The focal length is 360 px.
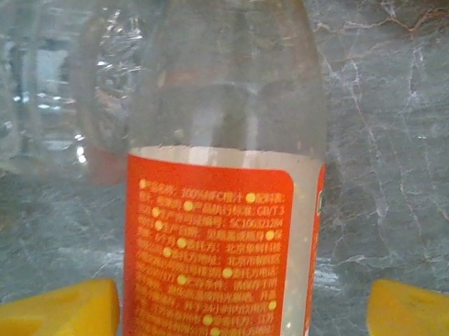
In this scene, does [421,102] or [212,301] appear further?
[421,102]

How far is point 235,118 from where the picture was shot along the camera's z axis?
0.279 ft

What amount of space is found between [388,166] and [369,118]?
20mm

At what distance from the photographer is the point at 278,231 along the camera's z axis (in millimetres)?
86

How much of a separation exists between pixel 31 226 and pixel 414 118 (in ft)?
0.52

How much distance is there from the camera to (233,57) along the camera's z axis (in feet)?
0.29

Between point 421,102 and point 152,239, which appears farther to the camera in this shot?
point 421,102

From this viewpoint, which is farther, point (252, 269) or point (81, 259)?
point (81, 259)

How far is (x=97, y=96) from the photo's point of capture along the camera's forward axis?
12.5 cm

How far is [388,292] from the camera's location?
3.19 inches

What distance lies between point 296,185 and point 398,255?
81 millimetres

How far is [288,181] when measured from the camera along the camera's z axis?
3.37 inches

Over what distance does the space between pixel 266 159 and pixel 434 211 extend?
0.09 meters

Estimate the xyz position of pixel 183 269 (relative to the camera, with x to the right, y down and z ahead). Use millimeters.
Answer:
(-10, 24, 85)

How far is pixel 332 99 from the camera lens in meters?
0.13

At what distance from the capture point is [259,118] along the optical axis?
0.09 m

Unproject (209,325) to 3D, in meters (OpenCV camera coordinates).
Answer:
(-0.003, 0.037, 0.086)
